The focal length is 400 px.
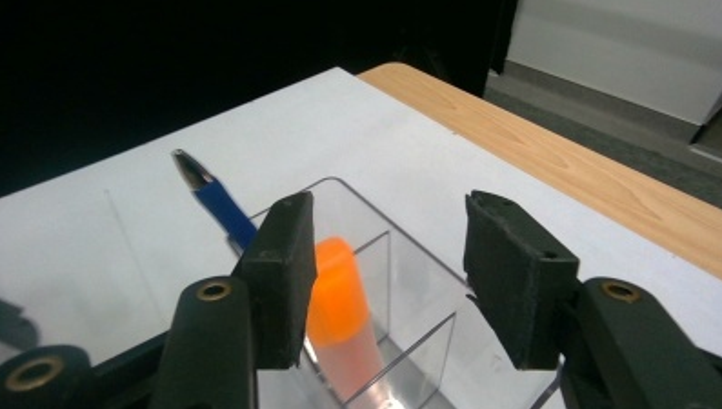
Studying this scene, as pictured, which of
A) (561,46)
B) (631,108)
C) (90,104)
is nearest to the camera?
(90,104)

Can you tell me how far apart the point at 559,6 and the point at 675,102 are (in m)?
0.533

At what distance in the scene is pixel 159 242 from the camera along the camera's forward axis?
307 millimetres

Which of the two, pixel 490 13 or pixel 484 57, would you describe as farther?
pixel 484 57

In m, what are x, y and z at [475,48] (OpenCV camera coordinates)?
(0.350, -0.479, 1.207)

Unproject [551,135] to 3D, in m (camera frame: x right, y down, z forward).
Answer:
(0.198, -0.072, 0.411)

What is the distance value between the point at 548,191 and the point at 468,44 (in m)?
1.025

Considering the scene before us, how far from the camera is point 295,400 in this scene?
21.7 centimetres

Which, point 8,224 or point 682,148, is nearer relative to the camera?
point 8,224

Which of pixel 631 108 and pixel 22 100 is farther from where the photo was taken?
pixel 631 108

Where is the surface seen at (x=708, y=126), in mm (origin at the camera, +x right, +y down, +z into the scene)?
(1188, -268, 1356)

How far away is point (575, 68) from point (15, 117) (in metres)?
1.718

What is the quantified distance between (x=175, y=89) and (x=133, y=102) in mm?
78

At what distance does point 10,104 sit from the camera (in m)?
0.554

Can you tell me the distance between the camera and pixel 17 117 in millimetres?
564

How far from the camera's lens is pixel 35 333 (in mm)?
199

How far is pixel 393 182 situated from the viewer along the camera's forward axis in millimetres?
344

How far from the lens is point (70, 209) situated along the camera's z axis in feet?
1.116

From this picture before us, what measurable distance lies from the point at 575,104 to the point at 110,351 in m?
1.744

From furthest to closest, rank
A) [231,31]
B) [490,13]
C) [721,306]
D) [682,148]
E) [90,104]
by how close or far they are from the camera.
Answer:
[682,148] → [490,13] → [231,31] → [90,104] → [721,306]

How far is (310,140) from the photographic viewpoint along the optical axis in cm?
39.4

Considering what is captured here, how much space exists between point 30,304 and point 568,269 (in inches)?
13.34

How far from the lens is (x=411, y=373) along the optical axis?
6.50 inches
